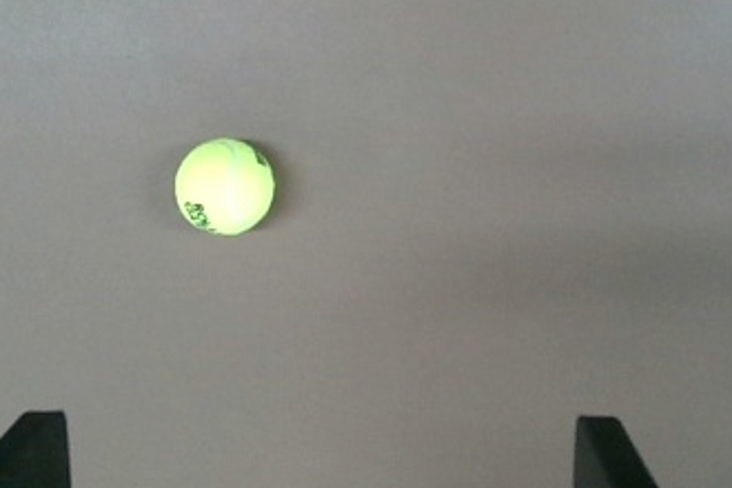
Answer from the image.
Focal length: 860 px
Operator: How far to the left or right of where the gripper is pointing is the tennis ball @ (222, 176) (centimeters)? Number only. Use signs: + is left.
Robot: 9.4
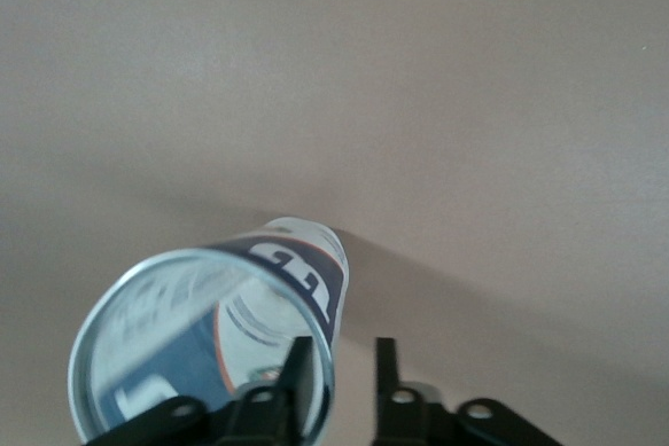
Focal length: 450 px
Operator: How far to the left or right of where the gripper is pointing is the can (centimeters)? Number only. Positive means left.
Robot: 6.8
